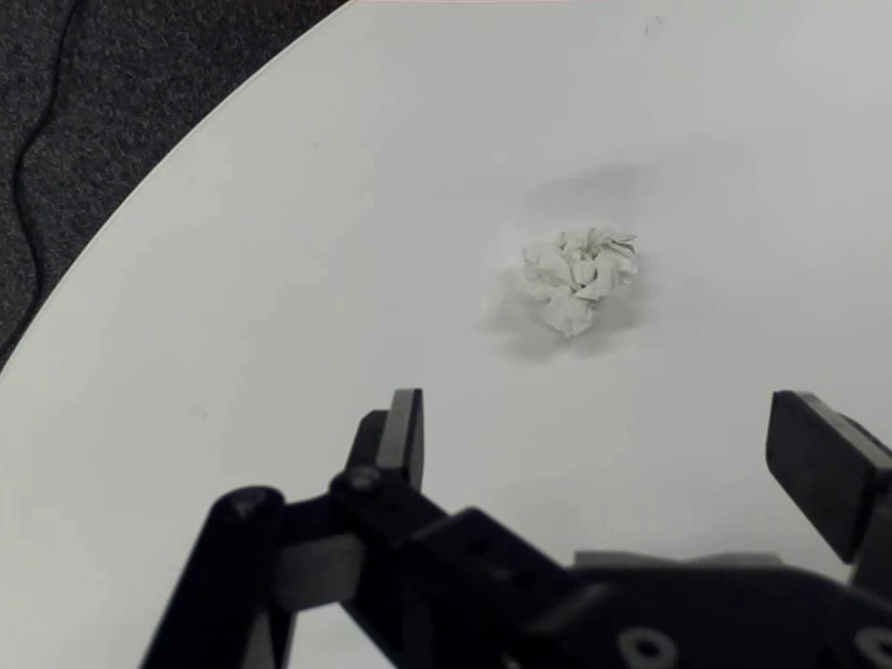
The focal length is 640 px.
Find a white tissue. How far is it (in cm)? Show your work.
Location: (578, 266)
Edge pixels: (524, 286), (631, 279)
Span in pixels = sqrt((631 - 524)**2 + (286 - 279)**2) = 107 px
Actual span ~ 4.3 cm
Distance from the camera = focal length * actual span / span in pixels = 640 * 4.3 / 107 = 25.7 cm
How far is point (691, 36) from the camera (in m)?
0.257
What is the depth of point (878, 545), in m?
0.091
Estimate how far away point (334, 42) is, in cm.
25.7
